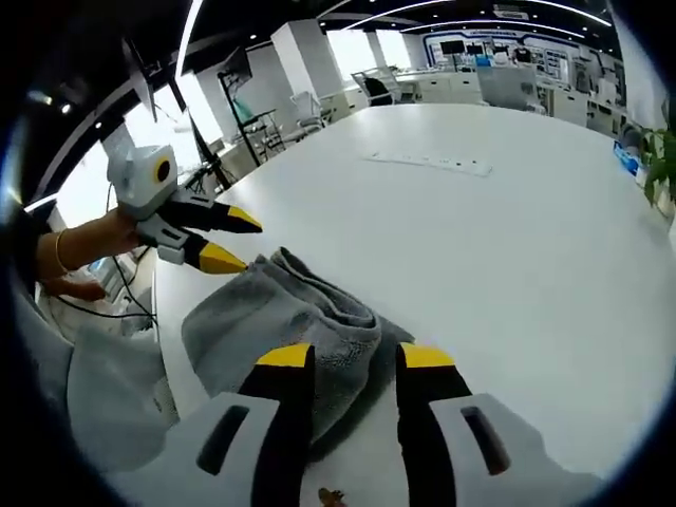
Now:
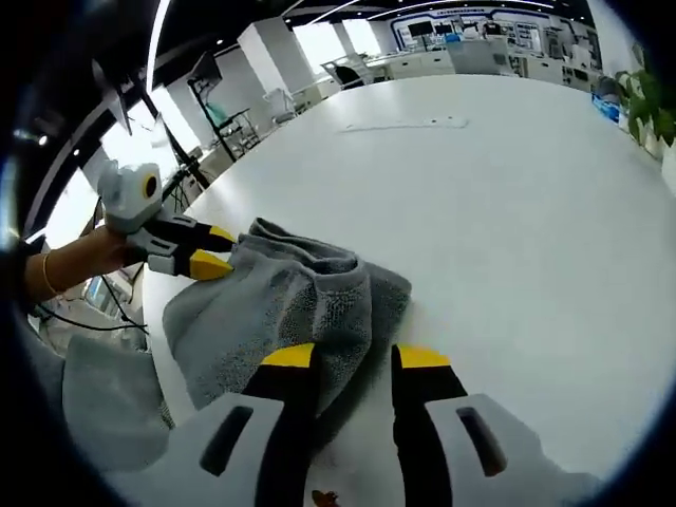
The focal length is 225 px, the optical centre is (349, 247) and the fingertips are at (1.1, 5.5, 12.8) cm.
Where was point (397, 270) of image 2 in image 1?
[404, 326]
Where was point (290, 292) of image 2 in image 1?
[309, 332]
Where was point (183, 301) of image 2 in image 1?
[202, 319]
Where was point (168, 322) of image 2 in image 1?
[187, 337]
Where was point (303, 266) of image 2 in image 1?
[325, 315]
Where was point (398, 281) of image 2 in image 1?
[406, 335]
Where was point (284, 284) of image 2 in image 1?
[304, 326]
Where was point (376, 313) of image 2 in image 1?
[380, 357]
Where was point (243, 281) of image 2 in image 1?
[261, 310]
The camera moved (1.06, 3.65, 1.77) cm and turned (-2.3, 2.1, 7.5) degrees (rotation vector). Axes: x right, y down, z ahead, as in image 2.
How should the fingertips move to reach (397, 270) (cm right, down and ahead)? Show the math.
Match in image 1: (404, 326)
Lens distortion: too large to triangulate
Depth by eye ≈ 17.2 cm
Right of the camera ≈ 3.8 cm
Down from the camera ≈ 1.9 cm
Offset = (right, down, depth) - fingertips = (3.8, 1.9, 17.2) - (1.1, 5.5, 12.8) = (2.7, -3.6, 4.4) cm
Is that point where the fingertips would close? no
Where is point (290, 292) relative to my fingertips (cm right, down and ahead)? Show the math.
Match in image 1: (309, 332)
Lens distortion: too large to triangulate
Depth by eye ≈ 13.4 cm
Right of the camera = (x - centre x) × depth / focal length = (290 - 349) × 13.4 / 225 = -3.5 cm
Down from the camera = (y - centre y) × depth / focal length = (292 - 247) × 13.4 / 225 = 2.7 cm
Offset = (right, down, depth) - fingertips = (-3.5, 2.7, 13.4) - (1.1, 5.5, 12.8) = (-4.6, -2.8, 0.6) cm
Is that point where the fingertips would close? no
